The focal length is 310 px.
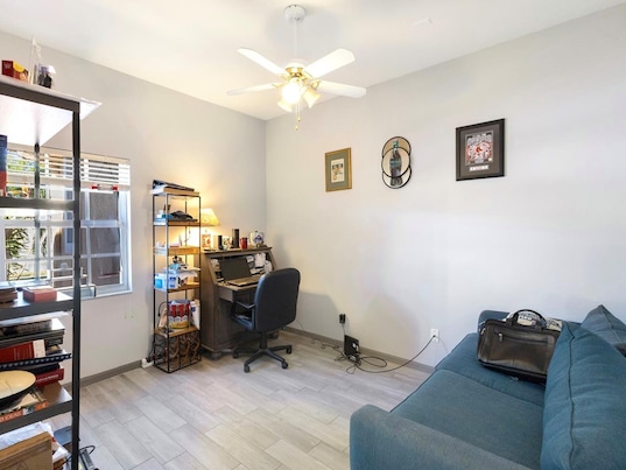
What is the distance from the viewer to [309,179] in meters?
3.95

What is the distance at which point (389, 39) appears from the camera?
251 cm

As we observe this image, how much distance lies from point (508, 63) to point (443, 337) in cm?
240

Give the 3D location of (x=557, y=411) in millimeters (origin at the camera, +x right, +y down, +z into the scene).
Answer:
(837, 602, 1106)

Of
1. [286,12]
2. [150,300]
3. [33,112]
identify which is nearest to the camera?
[33,112]

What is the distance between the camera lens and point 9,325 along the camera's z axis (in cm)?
121

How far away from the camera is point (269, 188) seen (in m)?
4.42

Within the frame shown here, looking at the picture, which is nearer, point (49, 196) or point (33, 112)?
point (33, 112)

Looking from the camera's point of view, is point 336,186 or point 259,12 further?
point 336,186

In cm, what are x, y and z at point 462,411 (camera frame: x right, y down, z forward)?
(73, 86, 157)

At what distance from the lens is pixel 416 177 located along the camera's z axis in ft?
10.1

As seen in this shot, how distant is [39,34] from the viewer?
234cm

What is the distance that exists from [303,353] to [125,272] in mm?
2037

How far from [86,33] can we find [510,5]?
306cm

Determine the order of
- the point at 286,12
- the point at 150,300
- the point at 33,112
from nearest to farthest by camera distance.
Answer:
the point at 33,112
the point at 286,12
the point at 150,300

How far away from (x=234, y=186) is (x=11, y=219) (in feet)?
7.22

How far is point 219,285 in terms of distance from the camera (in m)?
3.31

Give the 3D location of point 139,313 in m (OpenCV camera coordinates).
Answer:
(-1.75, 0.78, 3.12)

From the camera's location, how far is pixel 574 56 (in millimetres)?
2333

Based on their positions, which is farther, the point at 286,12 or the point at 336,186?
the point at 336,186

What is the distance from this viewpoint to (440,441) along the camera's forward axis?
102 cm

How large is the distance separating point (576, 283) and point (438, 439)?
2.04 metres

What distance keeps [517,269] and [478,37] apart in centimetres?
188
